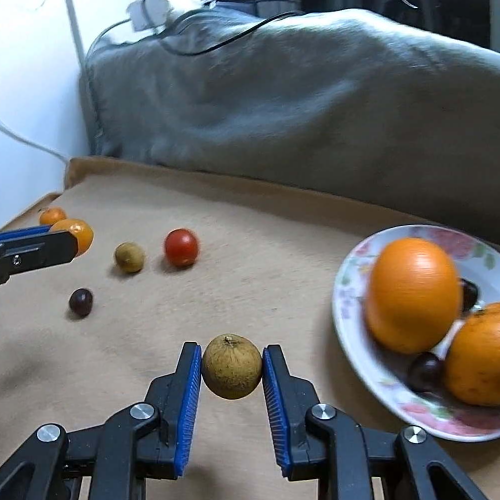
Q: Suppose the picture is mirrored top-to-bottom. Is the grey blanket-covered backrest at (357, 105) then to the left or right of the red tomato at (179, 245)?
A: right
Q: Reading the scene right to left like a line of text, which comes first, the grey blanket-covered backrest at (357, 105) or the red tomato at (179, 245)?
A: the grey blanket-covered backrest
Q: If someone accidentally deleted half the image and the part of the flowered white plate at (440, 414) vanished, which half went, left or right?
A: right
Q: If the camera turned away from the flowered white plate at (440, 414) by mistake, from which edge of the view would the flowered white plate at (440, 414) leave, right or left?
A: right
